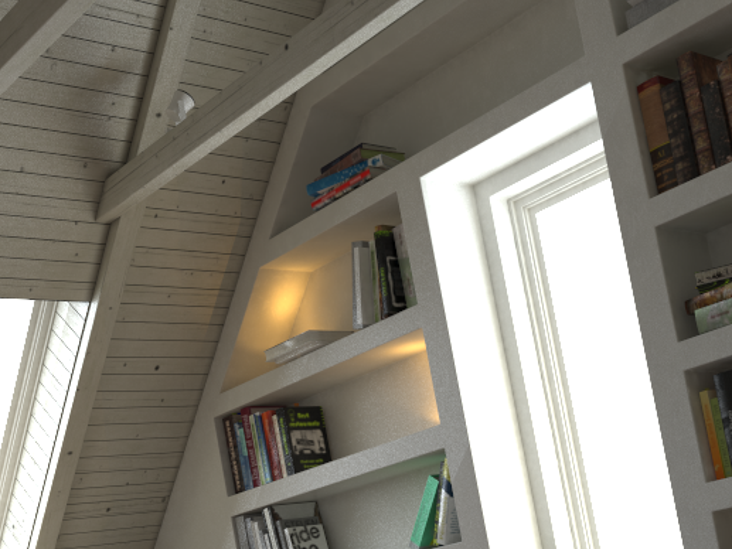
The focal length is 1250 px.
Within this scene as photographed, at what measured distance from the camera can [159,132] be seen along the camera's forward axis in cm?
359

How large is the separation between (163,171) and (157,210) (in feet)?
1.26

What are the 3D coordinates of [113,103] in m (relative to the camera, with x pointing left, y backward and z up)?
(0.66, -3.52, 0.44)

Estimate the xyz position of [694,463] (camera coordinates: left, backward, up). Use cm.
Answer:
(-73, -270, -41)

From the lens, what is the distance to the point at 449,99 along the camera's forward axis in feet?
12.0

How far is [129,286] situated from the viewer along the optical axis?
12.5ft

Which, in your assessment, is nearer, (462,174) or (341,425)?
(462,174)

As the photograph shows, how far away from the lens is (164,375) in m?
4.05

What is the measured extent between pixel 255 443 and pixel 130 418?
41 centimetres

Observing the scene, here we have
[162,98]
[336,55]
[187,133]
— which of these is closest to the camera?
[336,55]

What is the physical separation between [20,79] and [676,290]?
5.63 feet

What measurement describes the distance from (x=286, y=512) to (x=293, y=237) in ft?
2.83

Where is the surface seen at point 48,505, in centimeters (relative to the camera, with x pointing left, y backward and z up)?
(101, -397, -73)

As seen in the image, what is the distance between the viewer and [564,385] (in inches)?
134

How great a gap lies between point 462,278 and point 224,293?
94 cm

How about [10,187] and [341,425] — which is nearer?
[10,187]

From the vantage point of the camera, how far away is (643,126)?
292 centimetres

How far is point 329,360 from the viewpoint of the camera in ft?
12.1

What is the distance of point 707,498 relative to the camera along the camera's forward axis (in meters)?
2.67

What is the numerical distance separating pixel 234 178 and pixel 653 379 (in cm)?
156

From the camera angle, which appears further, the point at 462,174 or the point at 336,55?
the point at 462,174

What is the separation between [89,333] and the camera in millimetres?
3764

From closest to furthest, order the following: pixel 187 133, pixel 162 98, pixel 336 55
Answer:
pixel 336 55, pixel 187 133, pixel 162 98
